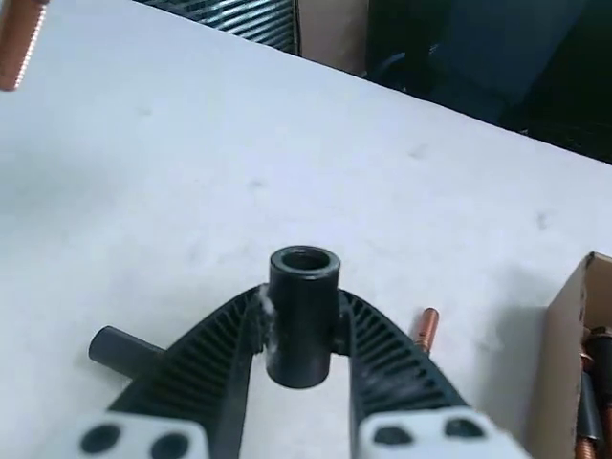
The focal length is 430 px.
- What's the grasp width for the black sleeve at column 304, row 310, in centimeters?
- About 2.1 centimeters.
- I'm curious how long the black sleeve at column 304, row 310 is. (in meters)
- 0.040 meters end to end.
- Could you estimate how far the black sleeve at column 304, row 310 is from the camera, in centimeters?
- 11.2 centimeters.
